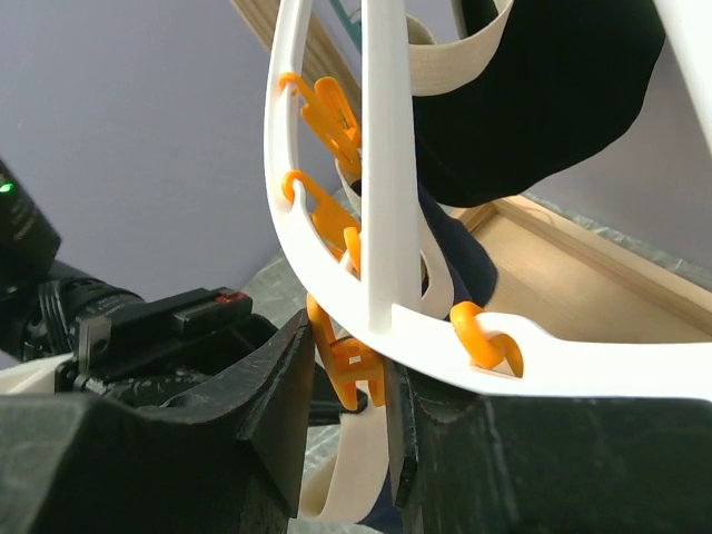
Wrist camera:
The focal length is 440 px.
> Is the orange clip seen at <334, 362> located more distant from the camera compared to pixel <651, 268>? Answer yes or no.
No
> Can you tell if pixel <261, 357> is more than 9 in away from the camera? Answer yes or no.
No
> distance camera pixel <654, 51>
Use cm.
Close to 31 cm.
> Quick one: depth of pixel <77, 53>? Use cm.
The depth is 56 cm.
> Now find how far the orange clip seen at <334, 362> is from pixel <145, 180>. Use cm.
It's about 65 cm.
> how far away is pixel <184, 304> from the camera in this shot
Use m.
0.21 m from the camera.
